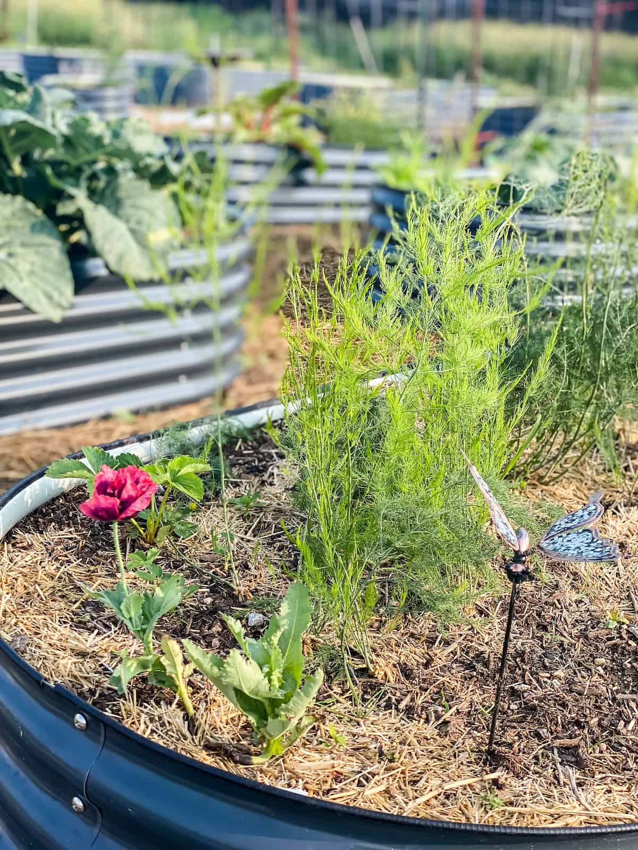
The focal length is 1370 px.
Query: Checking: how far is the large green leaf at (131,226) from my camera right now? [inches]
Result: About 118 inches.
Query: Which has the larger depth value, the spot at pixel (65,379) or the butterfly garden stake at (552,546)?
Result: That's the spot at pixel (65,379).
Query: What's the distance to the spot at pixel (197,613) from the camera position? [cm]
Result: Maybe 176 centimeters.
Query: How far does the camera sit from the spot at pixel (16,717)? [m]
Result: The depth is 1.56 meters.
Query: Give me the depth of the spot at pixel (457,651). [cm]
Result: 175 centimeters or so.
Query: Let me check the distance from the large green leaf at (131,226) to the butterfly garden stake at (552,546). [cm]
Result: Somewhere around 173 centimeters.
